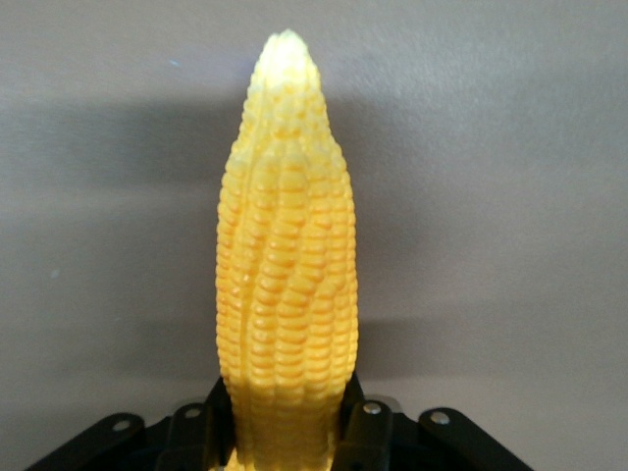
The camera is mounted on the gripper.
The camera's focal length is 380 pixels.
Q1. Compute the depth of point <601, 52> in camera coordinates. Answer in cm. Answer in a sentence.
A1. Point <601, 52> sits about 12.4 centimetres away.

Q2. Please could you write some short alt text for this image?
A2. A yellow corn cob gripped by black robotic fingers against a grey background.

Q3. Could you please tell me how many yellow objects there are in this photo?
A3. There is one yellow object.

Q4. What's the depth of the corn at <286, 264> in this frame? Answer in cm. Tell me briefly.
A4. 10.7 centimetres or so.

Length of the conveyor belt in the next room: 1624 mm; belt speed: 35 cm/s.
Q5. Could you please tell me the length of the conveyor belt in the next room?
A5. The conveyor belt in the next room is 1624 mm long.

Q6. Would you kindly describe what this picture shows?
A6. A yellow corn cob with a pale tip is held between black gripper fingers in front of a plain grey surface.

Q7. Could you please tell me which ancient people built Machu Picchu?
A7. Machu Picchu was built by the Inca.

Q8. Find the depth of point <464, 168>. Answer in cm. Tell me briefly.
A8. About 13.6 centimetres.

